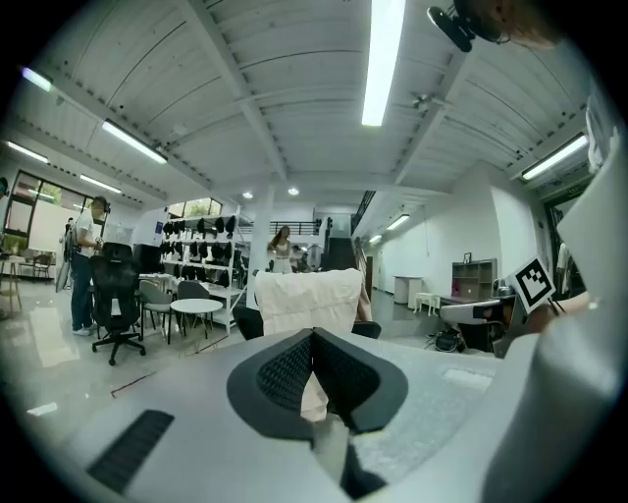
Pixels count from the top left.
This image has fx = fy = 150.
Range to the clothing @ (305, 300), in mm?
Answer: ~303 millimeters
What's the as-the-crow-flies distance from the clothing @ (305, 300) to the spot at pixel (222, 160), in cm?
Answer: ~306 centimeters
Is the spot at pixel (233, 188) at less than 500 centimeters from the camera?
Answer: yes
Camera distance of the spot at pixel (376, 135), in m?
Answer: ~1.61 meters
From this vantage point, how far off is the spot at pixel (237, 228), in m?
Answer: ~2.18 meters
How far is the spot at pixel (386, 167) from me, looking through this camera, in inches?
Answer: ~88 inches
